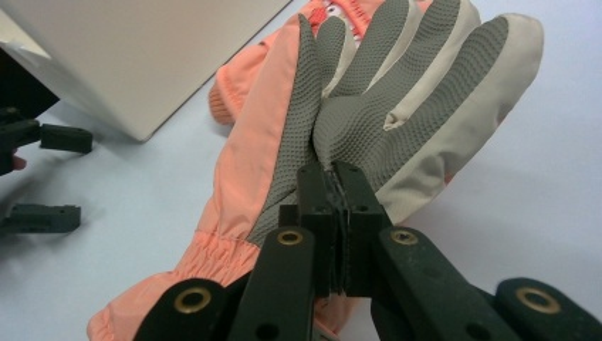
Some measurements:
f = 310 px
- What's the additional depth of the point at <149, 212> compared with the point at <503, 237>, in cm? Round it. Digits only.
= 8
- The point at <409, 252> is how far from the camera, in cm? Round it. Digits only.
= 7
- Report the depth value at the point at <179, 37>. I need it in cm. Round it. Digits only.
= 28
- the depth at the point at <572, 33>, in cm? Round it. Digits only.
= 22
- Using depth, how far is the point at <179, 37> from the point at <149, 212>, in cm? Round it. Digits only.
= 16
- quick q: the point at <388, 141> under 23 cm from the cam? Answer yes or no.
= yes
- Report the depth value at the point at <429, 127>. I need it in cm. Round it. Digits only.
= 9
